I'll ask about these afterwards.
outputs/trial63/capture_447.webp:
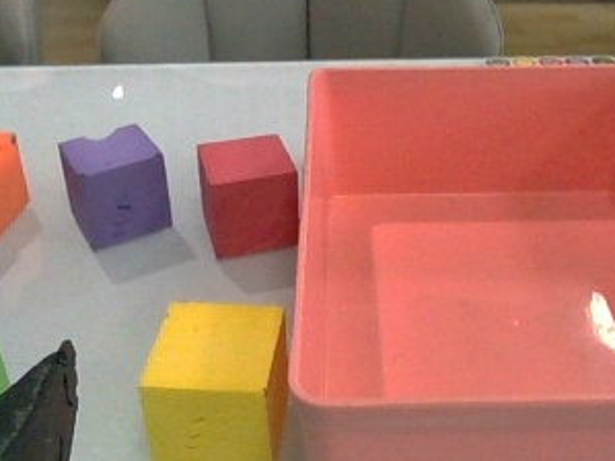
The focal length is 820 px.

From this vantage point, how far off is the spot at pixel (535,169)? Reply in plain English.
The spot at pixel (535,169) has a depth from the camera of 61.5 cm.
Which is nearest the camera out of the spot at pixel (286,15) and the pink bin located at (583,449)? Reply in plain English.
When the spot at pixel (286,15) and the pink bin located at (583,449) are compared by distance to the camera, the closer is the pink bin located at (583,449).
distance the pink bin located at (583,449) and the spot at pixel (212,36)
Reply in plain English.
The direct distance between the pink bin located at (583,449) and the spot at pixel (212,36) works out to 83.8 cm.
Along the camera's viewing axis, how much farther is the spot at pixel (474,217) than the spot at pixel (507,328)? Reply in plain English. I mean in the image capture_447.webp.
The extra depth of the spot at pixel (474,217) over the spot at pixel (507,328) is 10.0 cm.
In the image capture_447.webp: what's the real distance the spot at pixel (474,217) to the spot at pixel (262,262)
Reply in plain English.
From the spot at pixel (474,217) to the spot at pixel (262,262) it is 15.9 cm.
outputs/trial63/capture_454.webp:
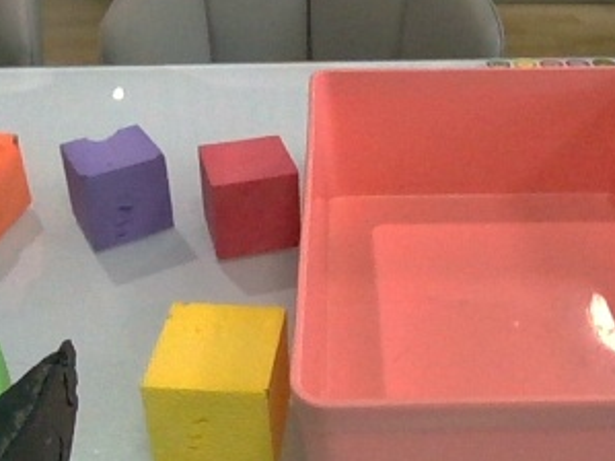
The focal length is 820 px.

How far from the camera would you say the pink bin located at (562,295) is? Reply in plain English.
The distance between the lens and the pink bin located at (562,295) is 52.5 cm.
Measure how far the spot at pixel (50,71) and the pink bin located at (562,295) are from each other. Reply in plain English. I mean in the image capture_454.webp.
The distance separating the spot at pixel (50,71) and the pink bin located at (562,295) is roughly 59.4 cm.
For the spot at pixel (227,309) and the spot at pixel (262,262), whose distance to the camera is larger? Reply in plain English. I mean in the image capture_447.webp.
When the spot at pixel (227,309) and the spot at pixel (262,262) are compared by camera distance, the farther is the spot at pixel (262,262).
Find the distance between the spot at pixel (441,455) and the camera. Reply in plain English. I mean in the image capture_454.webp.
The spot at pixel (441,455) has a depth from the camera of 32.6 cm.
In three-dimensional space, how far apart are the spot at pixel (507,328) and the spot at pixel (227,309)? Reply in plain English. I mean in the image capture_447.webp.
The distance from the spot at pixel (507,328) to the spot at pixel (227,309) is 18.2 cm.
